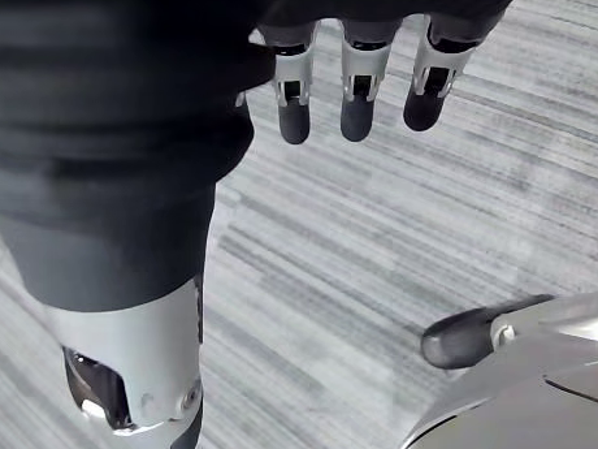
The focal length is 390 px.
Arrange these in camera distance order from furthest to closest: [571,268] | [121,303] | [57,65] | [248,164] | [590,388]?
[248,164], [571,268], [590,388], [121,303], [57,65]

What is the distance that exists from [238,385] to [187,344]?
61.2 cm

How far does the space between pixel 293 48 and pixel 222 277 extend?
1.912 ft

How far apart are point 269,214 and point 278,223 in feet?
0.079

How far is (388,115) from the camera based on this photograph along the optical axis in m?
0.636

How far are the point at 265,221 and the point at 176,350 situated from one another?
59.8 centimetres

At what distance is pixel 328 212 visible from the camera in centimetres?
64.2

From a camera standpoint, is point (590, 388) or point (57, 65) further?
point (590, 388)

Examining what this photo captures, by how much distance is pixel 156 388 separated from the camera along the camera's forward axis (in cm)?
7.8

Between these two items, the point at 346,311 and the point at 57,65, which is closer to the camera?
the point at 57,65

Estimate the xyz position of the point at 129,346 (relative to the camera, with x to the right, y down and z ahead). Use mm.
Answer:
(-31, 22, 71)

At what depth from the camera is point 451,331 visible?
530 millimetres

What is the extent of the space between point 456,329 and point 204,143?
0.542m

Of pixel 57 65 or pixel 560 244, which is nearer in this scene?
pixel 57 65

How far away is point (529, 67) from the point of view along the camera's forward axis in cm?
57.6

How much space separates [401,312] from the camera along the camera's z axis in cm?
58.1

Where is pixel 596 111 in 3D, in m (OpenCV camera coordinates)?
(0.407, -0.155, 0.540)

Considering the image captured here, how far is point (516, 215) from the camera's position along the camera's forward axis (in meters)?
0.552

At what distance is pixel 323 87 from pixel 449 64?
1.889ft

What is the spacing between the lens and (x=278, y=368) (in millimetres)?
622

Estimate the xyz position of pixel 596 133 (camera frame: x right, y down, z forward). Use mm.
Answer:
(404, -124, 536)

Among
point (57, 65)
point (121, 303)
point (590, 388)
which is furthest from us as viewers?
point (590, 388)

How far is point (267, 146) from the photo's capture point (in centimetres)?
70.3
